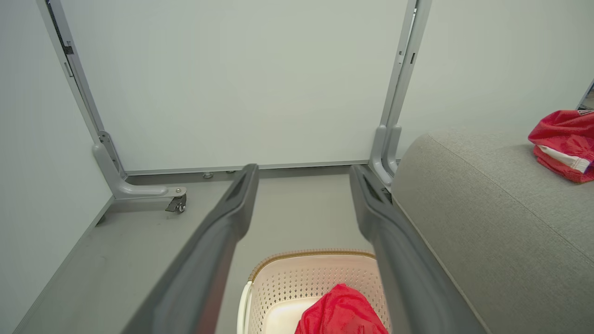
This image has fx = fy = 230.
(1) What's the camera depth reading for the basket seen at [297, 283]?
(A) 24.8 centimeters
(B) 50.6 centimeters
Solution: (B)
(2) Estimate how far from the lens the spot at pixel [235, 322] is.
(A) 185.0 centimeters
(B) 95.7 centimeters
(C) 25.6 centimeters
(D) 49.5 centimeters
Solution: (D)
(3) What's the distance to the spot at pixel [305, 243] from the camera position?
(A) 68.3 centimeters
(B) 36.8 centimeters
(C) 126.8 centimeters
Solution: (A)
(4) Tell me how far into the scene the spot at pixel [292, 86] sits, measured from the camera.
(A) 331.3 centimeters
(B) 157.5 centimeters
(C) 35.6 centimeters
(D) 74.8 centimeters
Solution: (D)
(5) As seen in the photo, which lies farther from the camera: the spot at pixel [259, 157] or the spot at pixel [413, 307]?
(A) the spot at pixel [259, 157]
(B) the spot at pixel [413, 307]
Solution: (A)
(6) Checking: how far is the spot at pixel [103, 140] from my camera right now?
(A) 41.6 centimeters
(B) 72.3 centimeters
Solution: (B)
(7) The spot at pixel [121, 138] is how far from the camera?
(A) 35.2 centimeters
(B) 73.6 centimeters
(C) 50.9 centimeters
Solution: (B)
